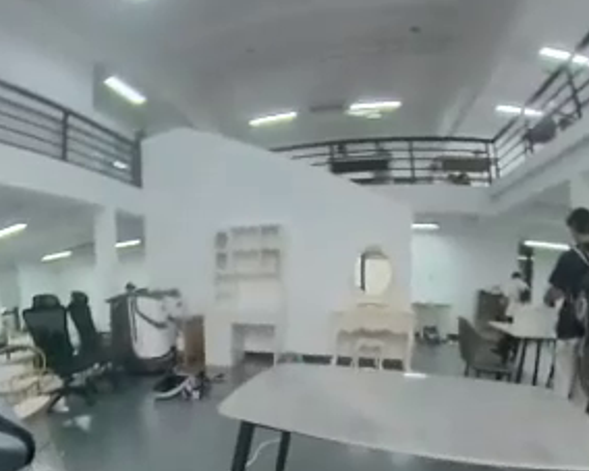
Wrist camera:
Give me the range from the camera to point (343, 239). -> Approximately 430 cm
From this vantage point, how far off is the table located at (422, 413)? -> Approximately 82 cm
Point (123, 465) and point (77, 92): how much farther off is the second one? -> Approximately 282 cm
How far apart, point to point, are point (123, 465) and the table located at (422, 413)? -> Approximately 176 cm
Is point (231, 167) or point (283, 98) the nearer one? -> Point (231, 167)
